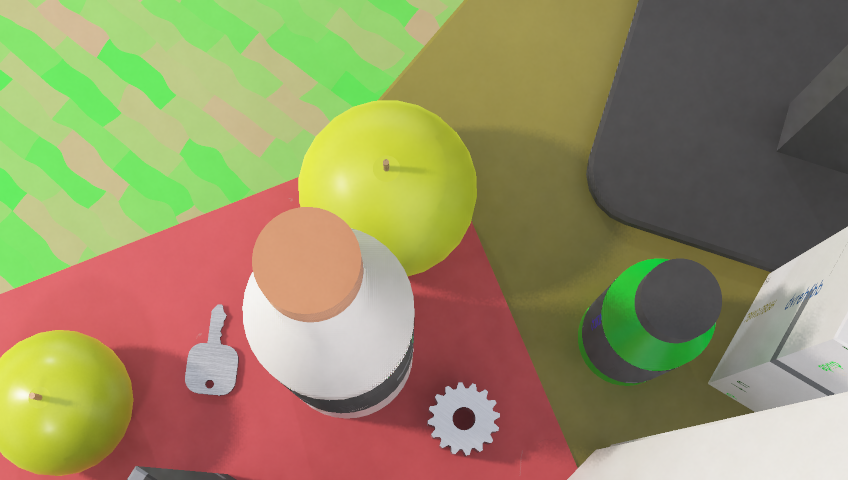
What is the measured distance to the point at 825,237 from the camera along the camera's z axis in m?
0.566

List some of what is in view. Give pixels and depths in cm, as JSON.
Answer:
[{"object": "gear", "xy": [468, 404], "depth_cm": 53.9}, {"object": "bottle", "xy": [329, 313], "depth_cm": 34.0}]

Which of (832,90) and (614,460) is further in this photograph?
(832,90)

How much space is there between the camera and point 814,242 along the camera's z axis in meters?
0.565

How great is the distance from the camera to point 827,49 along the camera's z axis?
1.918ft

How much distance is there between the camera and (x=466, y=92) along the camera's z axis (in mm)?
589

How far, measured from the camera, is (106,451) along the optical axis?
518 millimetres

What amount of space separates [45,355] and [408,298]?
6.92 inches

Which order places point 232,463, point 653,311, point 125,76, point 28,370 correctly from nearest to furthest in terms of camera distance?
point 653,311 < point 28,370 < point 232,463 < point 125,76

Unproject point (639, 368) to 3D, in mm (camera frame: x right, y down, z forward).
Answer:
(87, 52, 492)

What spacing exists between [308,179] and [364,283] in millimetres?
162

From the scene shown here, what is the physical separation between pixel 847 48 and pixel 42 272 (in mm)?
899

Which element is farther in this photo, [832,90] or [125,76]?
[125,76]

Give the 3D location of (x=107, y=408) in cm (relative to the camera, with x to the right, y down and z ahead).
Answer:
(-13.2, 7.0, 50.9)

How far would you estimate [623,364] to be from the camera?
1.642ft

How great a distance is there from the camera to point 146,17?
1258mm

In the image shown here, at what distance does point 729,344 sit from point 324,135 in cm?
21.1

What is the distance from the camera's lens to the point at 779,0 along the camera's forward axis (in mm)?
589
